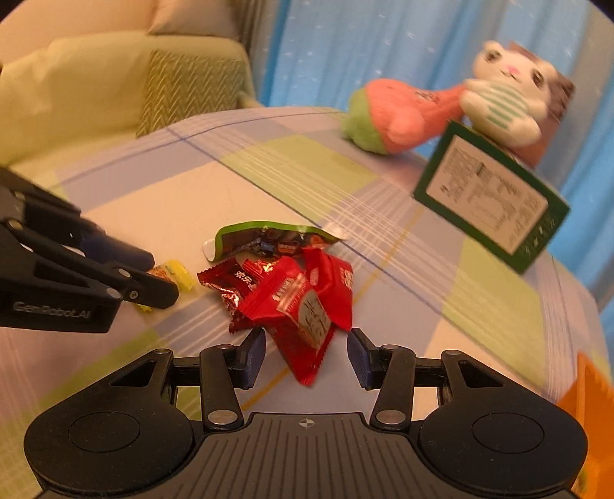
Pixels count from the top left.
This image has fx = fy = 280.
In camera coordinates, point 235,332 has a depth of 6.8 in.
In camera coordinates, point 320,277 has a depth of 7.6 in.
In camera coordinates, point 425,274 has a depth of 10.4 in.
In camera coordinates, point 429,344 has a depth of 8.1 in.
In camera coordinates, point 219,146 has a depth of 13.5 in.
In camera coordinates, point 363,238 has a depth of 10.9 in.
